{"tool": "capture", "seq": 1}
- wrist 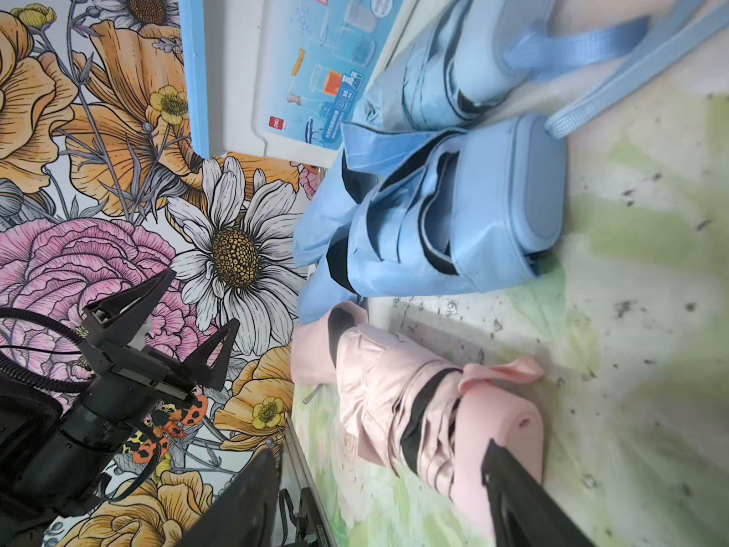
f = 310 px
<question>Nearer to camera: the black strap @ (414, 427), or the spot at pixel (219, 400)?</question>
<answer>The black strap @ (414, 427).</answer>
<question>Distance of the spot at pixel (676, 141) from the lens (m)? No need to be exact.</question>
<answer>About 0.09 m.</answer>
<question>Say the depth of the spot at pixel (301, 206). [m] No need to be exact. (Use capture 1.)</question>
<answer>About 0.64 m.</answer>
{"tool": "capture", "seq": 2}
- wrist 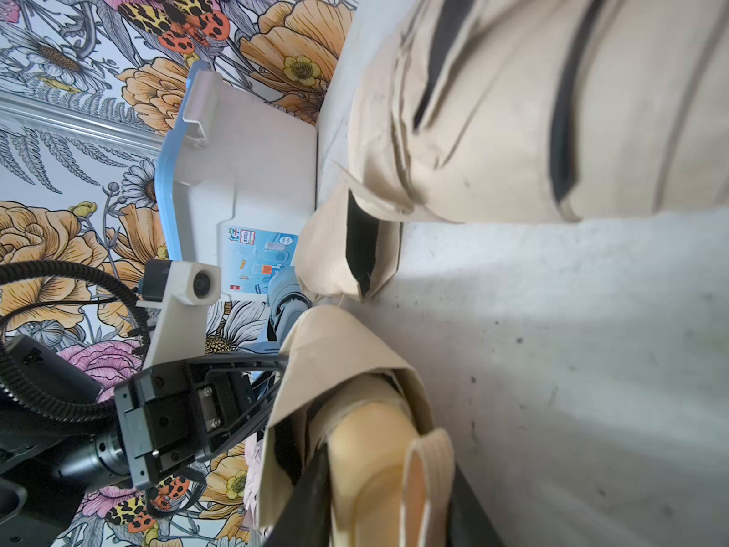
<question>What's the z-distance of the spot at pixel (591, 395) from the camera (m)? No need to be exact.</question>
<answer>About 0.07 m.</answer>
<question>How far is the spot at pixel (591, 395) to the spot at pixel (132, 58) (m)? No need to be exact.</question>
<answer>About 0.73 m.</answer>
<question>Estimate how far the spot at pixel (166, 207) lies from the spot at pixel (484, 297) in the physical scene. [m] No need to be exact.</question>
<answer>About 0.40 m.</answer>
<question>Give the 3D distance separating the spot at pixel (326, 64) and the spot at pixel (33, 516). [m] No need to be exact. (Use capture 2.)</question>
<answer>About 0.56 m.</answer>
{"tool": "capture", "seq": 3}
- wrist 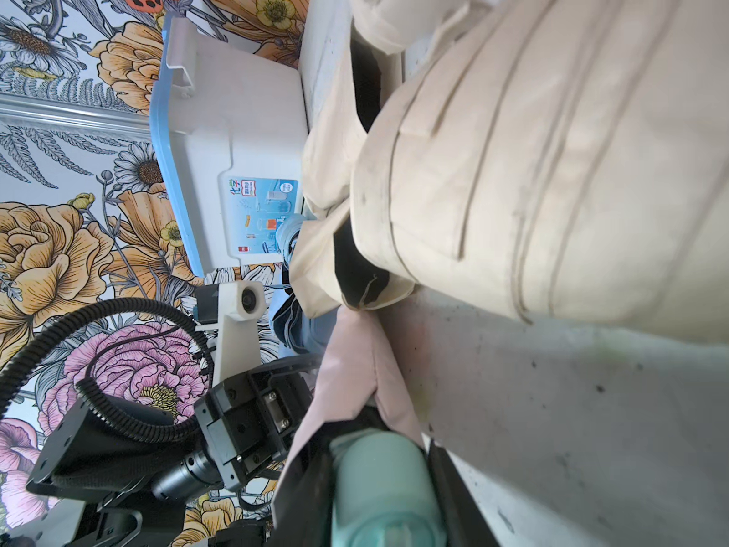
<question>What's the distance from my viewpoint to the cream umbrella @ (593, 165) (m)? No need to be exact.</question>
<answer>About 0.04 m.</answer>
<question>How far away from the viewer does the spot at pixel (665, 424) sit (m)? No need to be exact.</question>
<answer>About 0.06 m.</answer>
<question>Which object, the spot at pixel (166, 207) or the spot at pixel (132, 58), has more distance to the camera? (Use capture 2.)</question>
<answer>The spot at pixel (132, 58).</answer>
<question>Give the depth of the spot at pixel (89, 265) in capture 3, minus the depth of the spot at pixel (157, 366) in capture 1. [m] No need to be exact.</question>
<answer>0.40 m.</answer>
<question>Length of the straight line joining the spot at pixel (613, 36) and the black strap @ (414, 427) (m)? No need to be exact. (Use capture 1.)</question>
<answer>About 0.16 m.</answer>
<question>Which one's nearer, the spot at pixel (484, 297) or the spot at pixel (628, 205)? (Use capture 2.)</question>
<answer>The spot at pixel (628, 205).</answer>
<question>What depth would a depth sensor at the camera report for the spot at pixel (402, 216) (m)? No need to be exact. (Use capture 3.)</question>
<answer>About 0.08 m.</answer>
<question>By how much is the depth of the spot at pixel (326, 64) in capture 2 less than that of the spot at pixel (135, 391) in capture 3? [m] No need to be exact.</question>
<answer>0.21 m.</answer>
